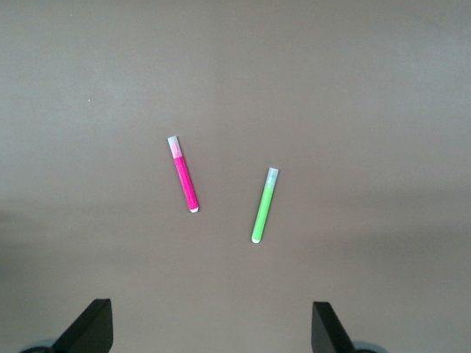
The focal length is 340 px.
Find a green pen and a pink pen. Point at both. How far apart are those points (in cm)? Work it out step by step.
Green pen: at (263, 206), depth ≈ 57.3 cm
Pink pen: at (183, 174), depth ≈ 57.1 cm
Gap across the image ≈ 14.4 cm
Depth gap = 57.3 - 57.1 = 0.2 cm
Total distance = √(gap across the image² + depth gap²) = √(14.4² + 0.2²) = 14.4 cm
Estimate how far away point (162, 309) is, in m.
0.63
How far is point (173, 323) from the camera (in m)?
0.63
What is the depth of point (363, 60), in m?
0.53
